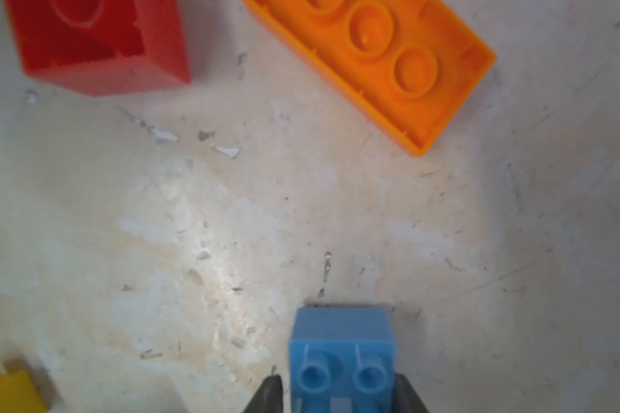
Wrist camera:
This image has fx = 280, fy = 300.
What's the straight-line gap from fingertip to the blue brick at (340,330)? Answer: About 2.4 centimetres.
